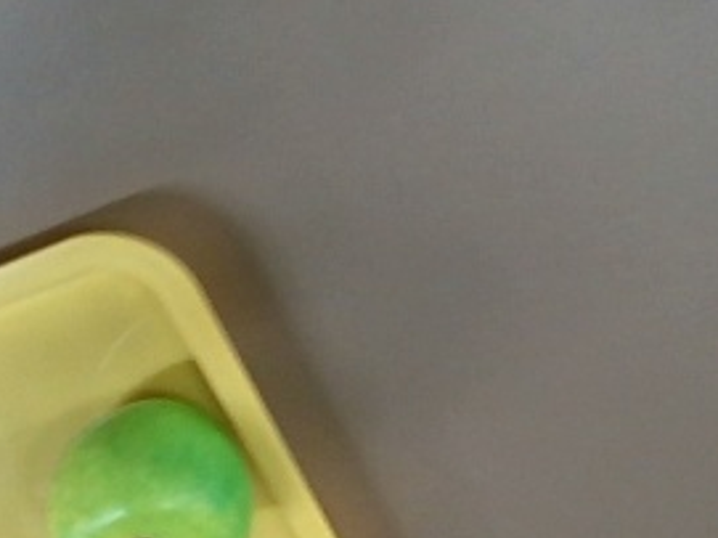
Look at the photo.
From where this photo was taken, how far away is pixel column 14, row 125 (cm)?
Approximately 38.9 cm
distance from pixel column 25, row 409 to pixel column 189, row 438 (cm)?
Approximately 8.5 cm
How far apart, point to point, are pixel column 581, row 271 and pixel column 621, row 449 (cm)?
Approximately 9.1 cm
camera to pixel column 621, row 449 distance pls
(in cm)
Approximately 44.9 cm
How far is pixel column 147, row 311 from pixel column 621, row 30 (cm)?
Approximately 21.1 cm
